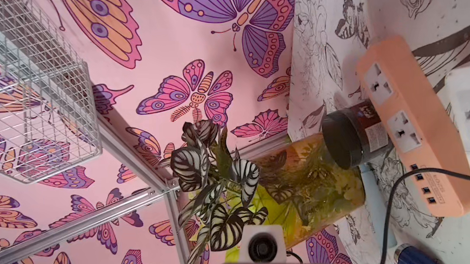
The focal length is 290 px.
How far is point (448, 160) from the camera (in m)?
0.243
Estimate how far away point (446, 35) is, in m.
0.225
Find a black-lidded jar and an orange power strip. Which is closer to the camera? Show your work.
Black-lidded jar: at (355, 135), depth: about 33.2 cm
Orange power strip: at (420, 128), depth: about 24.9 cm
Compare the depths: 24.9 < 33.2
Closer: orange power strip
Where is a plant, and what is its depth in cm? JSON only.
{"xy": [218, 210], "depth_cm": 36.9}
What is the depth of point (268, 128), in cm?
87.4
